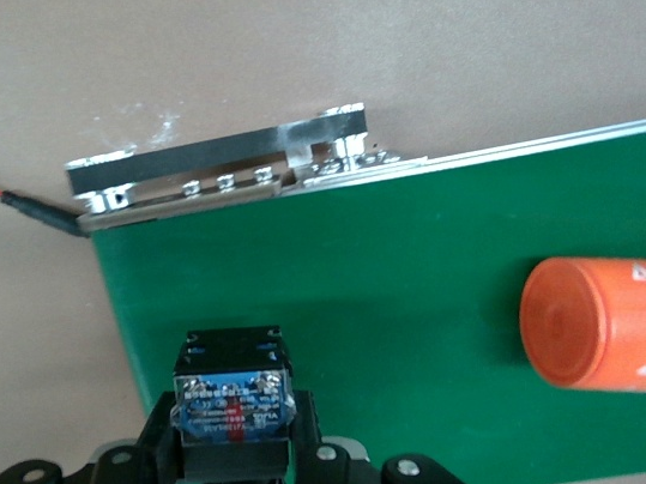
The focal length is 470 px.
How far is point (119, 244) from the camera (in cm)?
18.3
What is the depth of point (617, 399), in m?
0.19
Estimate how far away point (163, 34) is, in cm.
22.4
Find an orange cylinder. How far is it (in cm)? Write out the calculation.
Pixel: (583, 306)
Opposite edges: (583, 258), (583, 388)
Apparent span = 388 − 258 = 130 px
Actual span ≈ 4.5 cm
Distance = focal length × actual span / apparent span = 470 × 4.5 / 130 = 16.3 cm
